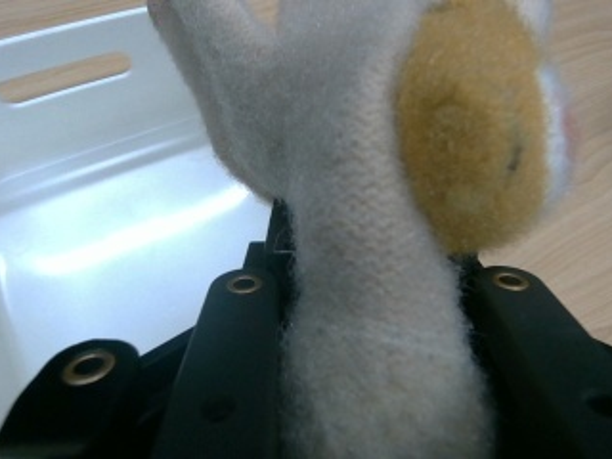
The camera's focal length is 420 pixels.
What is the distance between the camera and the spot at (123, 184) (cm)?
Somewhere near 29.0 cm.
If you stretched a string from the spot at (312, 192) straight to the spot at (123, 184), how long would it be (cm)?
My estimate is 25.0 cm.
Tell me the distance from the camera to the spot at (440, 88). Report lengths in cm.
6.9 cm.
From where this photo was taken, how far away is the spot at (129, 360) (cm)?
6.5 cm or so.
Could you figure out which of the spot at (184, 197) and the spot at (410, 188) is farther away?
The spot at (184, 197) is deeper.
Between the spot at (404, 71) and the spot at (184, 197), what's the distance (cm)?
That's roughly 24.4 cm.
